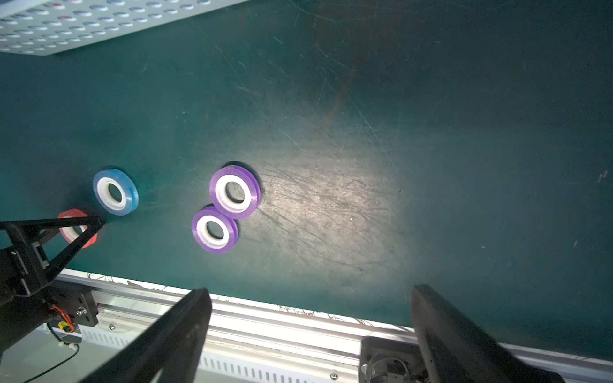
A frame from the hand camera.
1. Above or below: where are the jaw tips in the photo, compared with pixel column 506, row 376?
above
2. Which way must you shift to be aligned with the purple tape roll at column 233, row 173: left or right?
left
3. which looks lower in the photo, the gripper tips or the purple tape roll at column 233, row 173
the gripper tips
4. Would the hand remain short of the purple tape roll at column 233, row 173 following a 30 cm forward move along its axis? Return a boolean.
false
